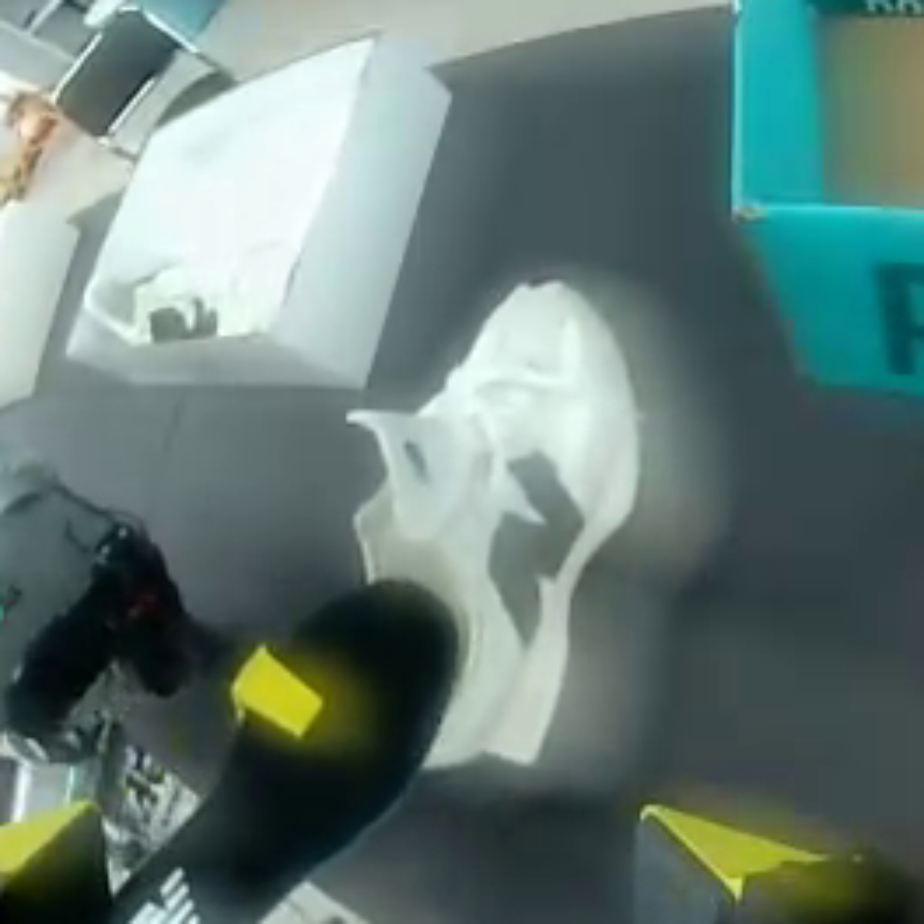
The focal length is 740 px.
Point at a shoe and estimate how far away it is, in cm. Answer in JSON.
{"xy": [516, 474], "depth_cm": 37.2}
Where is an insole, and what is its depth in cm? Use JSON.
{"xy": [288, 803], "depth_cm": 31.0}
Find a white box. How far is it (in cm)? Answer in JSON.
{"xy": [267, 211], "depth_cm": 67.3}
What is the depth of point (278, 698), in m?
0.33
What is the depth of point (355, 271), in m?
0.53
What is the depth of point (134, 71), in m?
1.38
